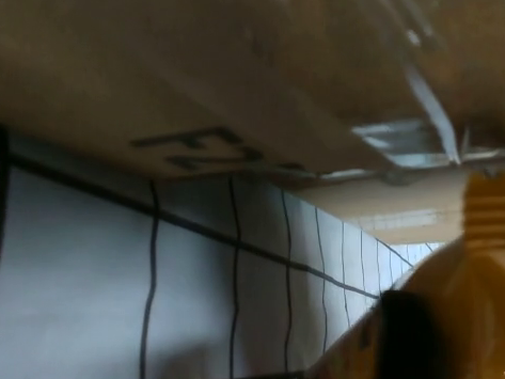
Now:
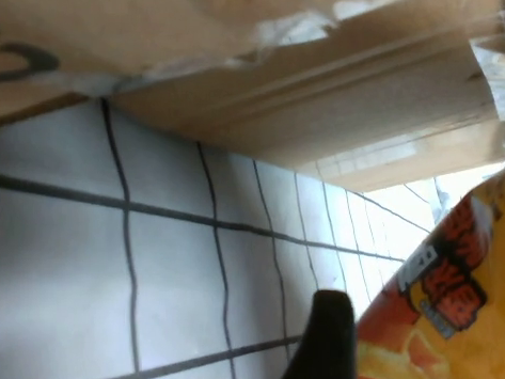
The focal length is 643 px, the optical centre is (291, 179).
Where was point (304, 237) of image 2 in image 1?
[343, 281]
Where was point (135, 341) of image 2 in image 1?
[233, 354]
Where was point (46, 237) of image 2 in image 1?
[193, 265]
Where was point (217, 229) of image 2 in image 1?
[288, 268]
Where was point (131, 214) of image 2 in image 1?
[240, 251]
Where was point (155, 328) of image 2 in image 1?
[245, 346]
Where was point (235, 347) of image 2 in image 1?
[291, 371]
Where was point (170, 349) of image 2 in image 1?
[252, 365]
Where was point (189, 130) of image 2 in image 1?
[285, 185]
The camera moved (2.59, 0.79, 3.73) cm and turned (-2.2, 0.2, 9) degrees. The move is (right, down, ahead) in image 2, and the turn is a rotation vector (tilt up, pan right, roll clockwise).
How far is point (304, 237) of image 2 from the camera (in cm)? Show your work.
In image 1: (343, 281)
Lens distortion: small
Corrected for the turn = (343, 281) rotated by (2.2, -0.2, -9) degrees = (354, 247)
Disparity in x = 354 - 304 = 50 px
Pixels from centre = 354 - 291 = 63 px
Depth = (focal length · move right - pixels from centre · move ahead) / disparity = (643 · 2.59 - 63 · 3.73) / 50 = (1665.37 - 234.99) / 50 = 1430.38 / 50 = 28.6 cm
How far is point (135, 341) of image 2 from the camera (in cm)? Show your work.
In image 1: (233, 354)
Lens distortion: small
Corrected for the turn = (233, 354) rotated by (2.2, -0.2, -9) degrees = (257, 335)
Disparity in x = 257 - 135 = 122 px
Pixels from centre = 257 - 291 = -34 px
Depth = (focal length · move right - pixels from centre · move ahead) / disparity = (643 · 2.59 - (-34) · 3.73) / 122 = (1665.37 - (-126.82)) / 122 = 1792.19 / 122 = 14.7 cm
